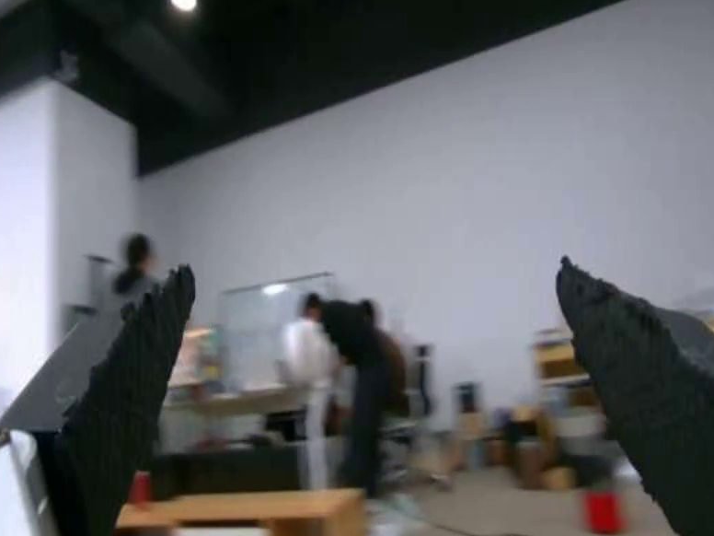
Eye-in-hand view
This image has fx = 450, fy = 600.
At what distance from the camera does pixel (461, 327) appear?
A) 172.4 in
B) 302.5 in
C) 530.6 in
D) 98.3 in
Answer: A)
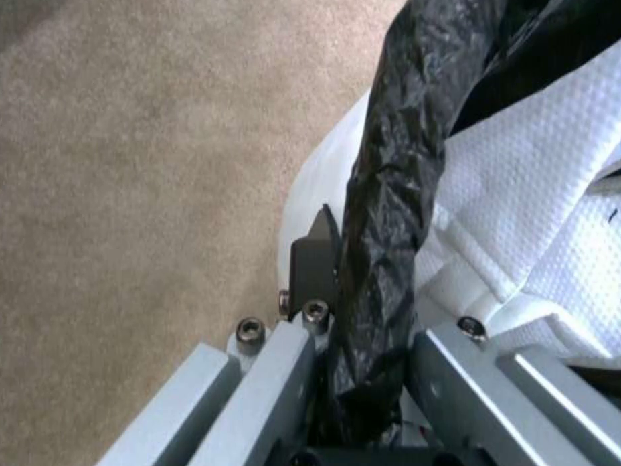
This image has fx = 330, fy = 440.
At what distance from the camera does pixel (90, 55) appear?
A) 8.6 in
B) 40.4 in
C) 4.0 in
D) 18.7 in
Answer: D)
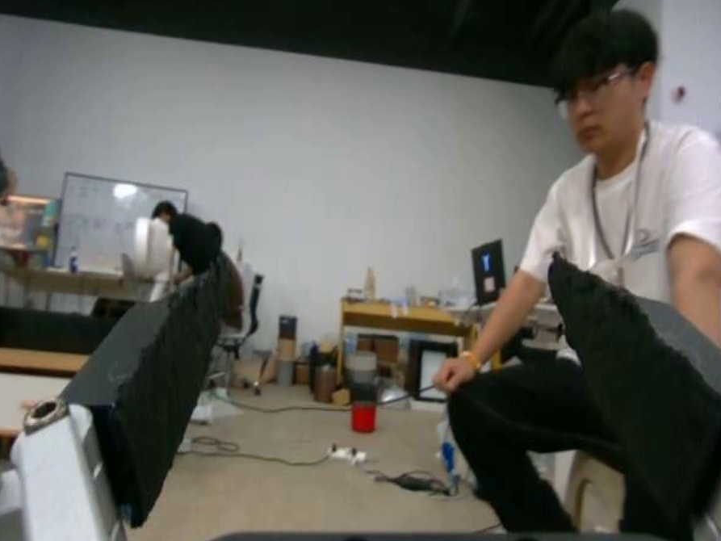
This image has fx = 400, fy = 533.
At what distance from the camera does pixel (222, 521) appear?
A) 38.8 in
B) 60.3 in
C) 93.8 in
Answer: B)
